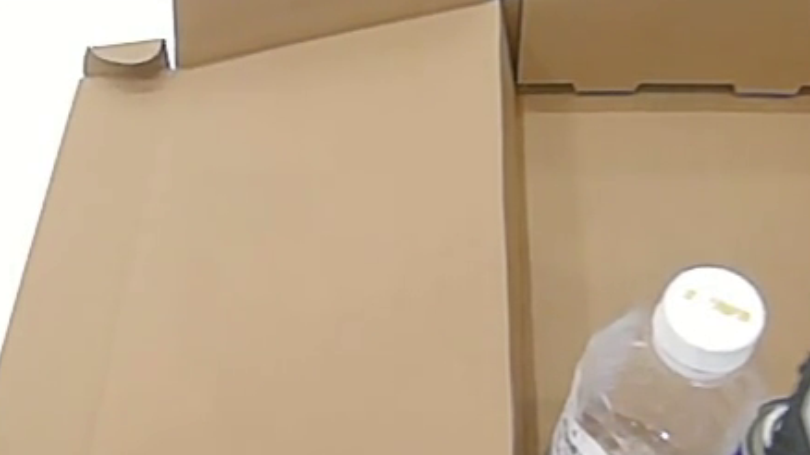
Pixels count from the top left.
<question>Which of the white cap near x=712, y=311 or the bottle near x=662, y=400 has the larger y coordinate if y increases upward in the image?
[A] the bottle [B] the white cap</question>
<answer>[B]</answer>
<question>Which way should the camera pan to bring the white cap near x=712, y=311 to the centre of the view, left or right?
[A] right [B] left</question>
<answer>[A]</answer>
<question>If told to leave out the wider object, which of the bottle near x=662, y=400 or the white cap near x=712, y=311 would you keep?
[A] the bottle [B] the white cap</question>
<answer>[B]</answer>
